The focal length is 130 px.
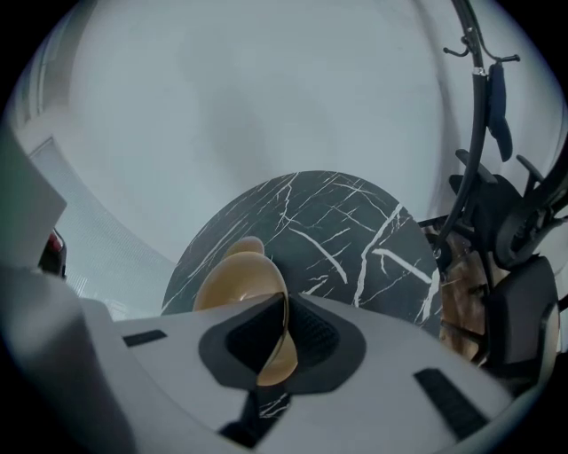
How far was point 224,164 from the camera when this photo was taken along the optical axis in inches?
23.78

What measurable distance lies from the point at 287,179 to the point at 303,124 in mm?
239

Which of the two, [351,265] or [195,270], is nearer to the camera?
[351,265]

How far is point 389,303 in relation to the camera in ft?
0.468

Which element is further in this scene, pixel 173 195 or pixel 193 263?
pixel 173 195

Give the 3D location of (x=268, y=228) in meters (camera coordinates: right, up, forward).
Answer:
(-0.048, -0.003, 0.367)

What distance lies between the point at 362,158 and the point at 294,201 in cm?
42.2

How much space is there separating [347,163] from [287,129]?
30.8 cm

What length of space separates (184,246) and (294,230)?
125.7 cm

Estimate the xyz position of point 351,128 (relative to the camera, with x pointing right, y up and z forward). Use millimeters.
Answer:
(267, 403, 437)

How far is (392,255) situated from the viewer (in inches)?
7.07

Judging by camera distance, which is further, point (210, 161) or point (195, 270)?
point (210, 161)

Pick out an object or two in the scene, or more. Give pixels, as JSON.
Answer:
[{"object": "held bowl", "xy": [235, 288]}]

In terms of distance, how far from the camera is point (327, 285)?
203 mm

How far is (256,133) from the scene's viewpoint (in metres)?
0.496

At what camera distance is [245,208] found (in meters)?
0.513

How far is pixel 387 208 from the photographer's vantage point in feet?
0.777

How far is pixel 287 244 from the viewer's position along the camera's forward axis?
0.299m
